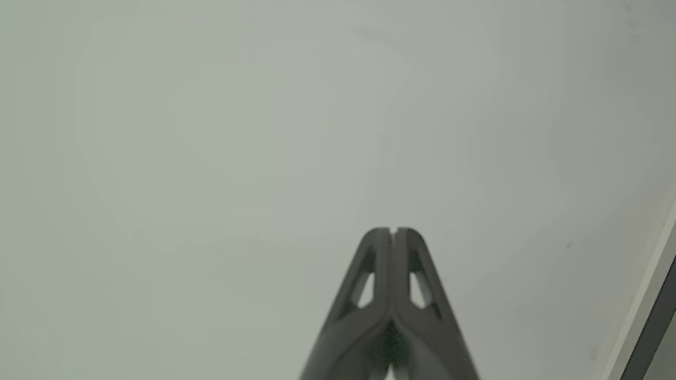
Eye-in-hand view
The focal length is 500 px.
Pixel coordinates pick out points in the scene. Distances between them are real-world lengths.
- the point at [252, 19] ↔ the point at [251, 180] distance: 18.4 cm
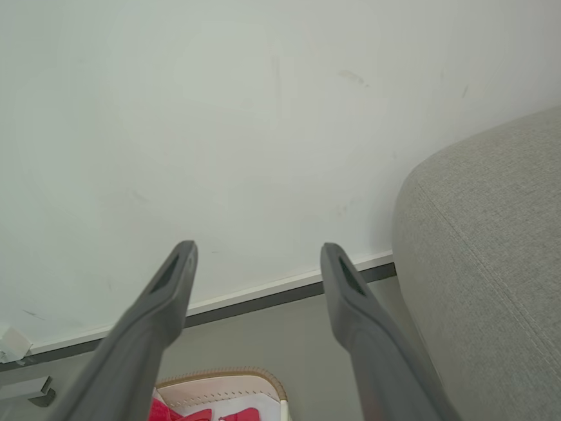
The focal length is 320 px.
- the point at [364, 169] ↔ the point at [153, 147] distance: 37.7 cm
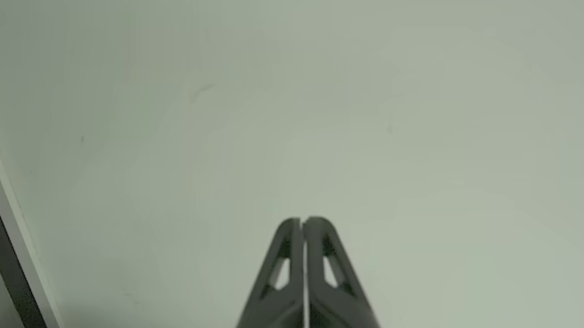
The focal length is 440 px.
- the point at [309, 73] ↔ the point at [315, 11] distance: 7.3 cm
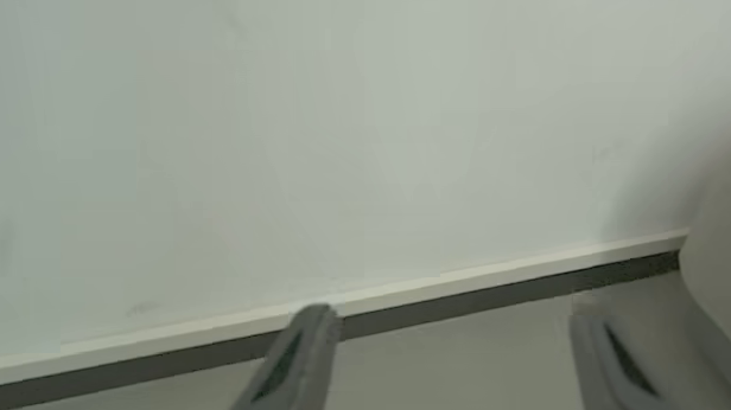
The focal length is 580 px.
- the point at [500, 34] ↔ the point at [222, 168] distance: 26.7 cm
